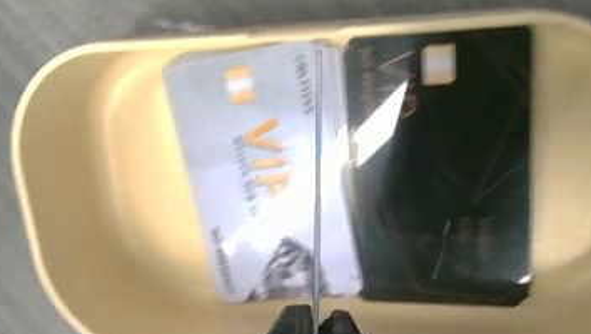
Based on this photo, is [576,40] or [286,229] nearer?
[576,40]

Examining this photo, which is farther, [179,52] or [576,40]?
[179,52]

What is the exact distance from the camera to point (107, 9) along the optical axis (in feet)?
0.831

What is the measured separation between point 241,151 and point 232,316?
6.1cm

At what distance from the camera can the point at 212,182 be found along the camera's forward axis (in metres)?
0.250

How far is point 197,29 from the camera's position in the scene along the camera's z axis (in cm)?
24.5

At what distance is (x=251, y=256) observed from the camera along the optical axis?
0.833ft

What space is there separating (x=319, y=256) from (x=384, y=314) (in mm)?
30

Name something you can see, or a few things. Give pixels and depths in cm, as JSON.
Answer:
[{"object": "black credit card", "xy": [446, 167], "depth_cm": 22.5}, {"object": "silver-grey credit card", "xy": [254, 176], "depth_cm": 24.5}]

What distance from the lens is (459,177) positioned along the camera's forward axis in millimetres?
224

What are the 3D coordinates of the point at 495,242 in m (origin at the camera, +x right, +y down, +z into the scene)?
(0.063, 0.024, 0.225)

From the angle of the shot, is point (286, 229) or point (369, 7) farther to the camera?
point (286, 229)

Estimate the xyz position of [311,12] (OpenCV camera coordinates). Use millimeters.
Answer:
(5, -48, 232)

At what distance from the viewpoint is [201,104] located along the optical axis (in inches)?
9.61

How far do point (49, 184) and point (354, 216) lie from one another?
0.332 ft

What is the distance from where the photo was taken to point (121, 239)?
0.264m

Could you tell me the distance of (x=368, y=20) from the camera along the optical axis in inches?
8.69

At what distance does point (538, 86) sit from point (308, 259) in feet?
0.308
